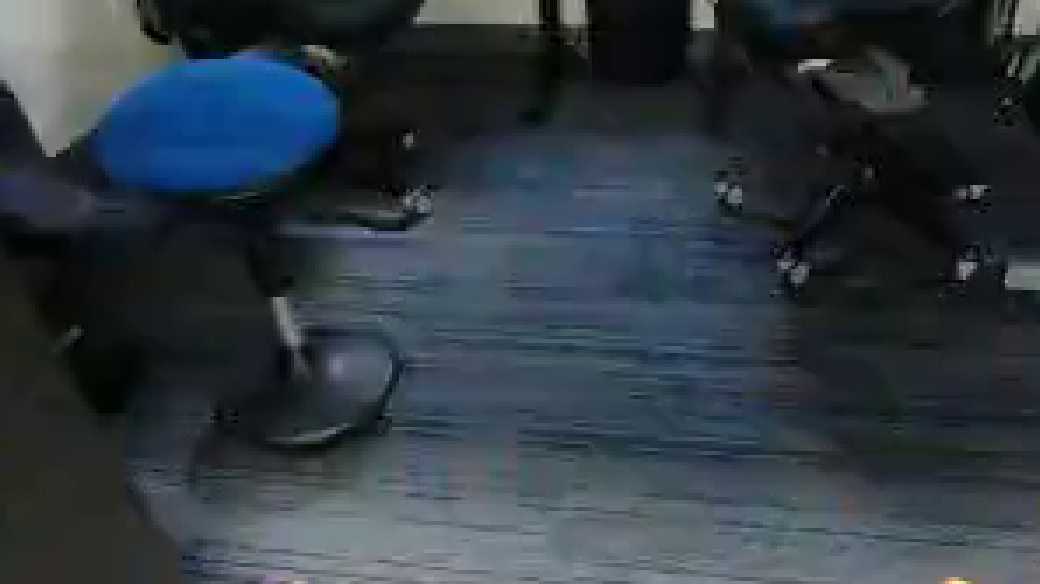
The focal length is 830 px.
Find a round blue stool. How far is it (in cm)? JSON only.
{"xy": [211, 134], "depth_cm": 109.8}
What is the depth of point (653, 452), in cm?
139.4
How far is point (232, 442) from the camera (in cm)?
143.6
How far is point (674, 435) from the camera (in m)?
1.423
